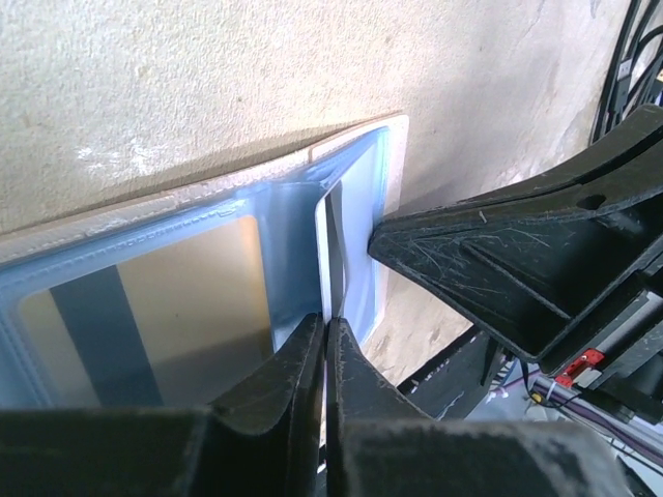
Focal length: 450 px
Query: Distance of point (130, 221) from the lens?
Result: 4.2 inches
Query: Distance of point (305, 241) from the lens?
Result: 6.1 inches
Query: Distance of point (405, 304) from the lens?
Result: 9.7 inches
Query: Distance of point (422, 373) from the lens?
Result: 12.6 inches
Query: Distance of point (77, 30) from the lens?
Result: 3.3 inches
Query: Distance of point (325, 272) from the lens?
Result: 5.7 inches
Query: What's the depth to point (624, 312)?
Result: 5.8 inches
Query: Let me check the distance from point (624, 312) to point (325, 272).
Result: 4.1 inches
